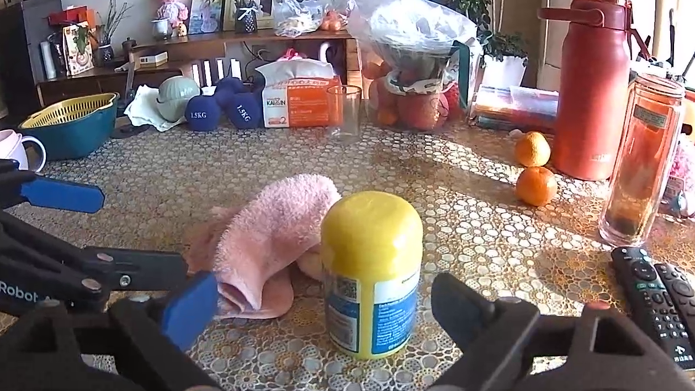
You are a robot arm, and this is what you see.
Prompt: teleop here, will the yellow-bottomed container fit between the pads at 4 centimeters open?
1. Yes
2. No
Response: 2

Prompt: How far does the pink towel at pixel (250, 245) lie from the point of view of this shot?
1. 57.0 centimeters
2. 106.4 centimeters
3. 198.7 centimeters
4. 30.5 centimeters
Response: 4

